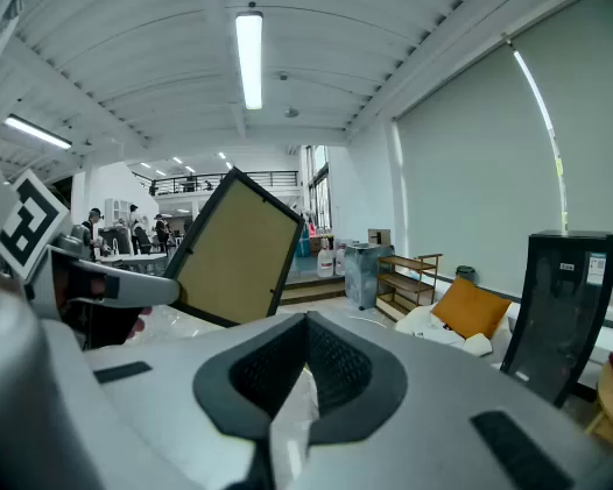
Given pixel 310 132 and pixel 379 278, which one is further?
pixel 310 132

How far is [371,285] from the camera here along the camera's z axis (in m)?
2.09

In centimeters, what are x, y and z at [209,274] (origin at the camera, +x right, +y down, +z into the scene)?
(-11.7, 3.6, 19.7)

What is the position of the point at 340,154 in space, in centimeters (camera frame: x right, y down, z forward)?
(71.1, -188.3, 333.3)

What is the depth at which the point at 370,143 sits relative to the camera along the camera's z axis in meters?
2.33

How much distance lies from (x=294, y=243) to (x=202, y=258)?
0.14 m

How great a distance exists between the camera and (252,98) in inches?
56.64

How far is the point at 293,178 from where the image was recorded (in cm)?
652.7

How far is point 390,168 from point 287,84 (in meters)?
1.67

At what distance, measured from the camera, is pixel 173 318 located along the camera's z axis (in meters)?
1.97

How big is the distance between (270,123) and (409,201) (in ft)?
8.04

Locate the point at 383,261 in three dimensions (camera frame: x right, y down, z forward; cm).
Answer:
(89.2, 19.7, 193.4)

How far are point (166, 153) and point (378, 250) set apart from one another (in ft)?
12.09

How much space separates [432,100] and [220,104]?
2.55 m

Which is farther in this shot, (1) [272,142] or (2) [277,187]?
(2) [277,187]

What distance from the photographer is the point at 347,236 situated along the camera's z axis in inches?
138.66

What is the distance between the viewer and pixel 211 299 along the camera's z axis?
19.5cm

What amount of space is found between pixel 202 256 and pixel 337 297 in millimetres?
2547

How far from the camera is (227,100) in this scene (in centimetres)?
171.4

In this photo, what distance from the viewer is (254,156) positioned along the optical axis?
19.556ft

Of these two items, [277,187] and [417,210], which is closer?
[417,210]

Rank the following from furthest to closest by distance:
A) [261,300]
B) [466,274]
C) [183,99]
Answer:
1. [183,99]
2. [466,274]
3. [261,300]

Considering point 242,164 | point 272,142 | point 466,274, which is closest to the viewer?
point 466,274
